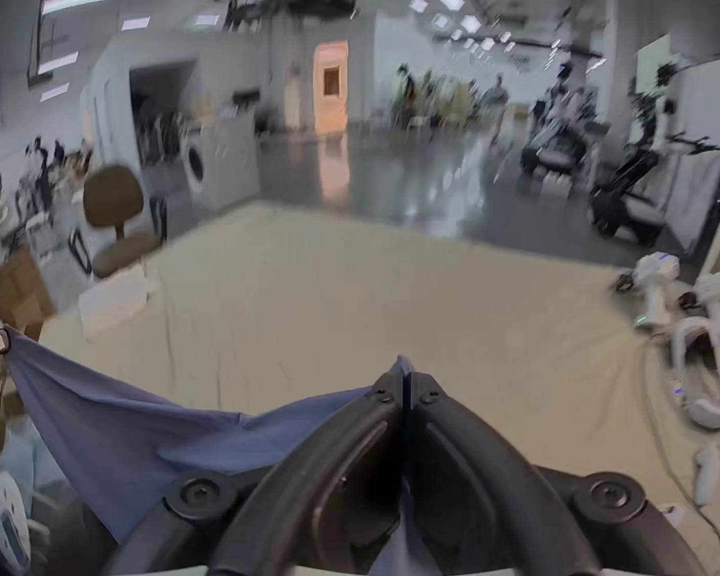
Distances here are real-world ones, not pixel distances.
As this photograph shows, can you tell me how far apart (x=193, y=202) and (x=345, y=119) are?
4.96m

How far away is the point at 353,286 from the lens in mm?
741

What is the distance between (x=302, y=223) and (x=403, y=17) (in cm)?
705.8

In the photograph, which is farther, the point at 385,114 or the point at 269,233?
the point at 385,114

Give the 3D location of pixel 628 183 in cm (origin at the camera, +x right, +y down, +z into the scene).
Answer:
(214.5, -78.7, 154.0)

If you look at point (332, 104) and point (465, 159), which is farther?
point (332, 104)

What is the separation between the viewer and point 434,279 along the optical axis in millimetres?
741

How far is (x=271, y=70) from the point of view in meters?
5.86

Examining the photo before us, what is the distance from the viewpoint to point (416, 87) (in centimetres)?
552.6

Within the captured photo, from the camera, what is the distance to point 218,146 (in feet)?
7.19

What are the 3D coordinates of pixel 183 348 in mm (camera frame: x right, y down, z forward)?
(-400, 145, 586)

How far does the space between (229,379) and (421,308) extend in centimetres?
43.8

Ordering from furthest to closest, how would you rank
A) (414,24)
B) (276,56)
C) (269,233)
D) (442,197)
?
(276,56), (414,24), (442,197), (269,233)

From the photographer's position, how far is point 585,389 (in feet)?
1.36

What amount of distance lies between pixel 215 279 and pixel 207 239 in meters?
0.30

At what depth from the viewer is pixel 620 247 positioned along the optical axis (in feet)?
5.32

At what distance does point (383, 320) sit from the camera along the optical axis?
63.6 centimetres

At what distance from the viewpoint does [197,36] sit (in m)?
4.33

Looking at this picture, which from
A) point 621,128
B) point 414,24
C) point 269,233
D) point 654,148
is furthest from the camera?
point 414,24

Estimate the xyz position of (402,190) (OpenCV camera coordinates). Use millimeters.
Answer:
(409, -971, 2764)

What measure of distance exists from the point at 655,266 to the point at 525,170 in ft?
10.95

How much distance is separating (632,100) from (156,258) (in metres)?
6.32

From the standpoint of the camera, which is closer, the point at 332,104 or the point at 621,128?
the point at 621,128
